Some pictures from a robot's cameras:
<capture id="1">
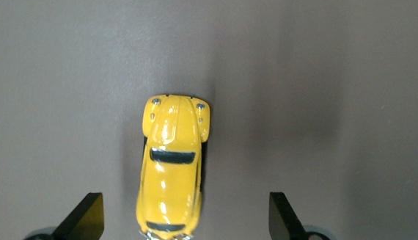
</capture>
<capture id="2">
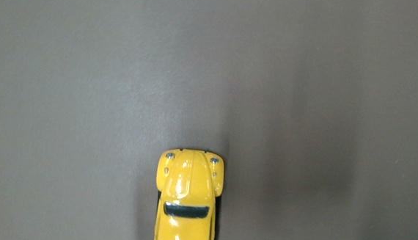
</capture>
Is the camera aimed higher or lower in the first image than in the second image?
lower
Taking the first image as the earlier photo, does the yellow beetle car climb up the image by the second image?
no
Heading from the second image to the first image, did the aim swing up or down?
down
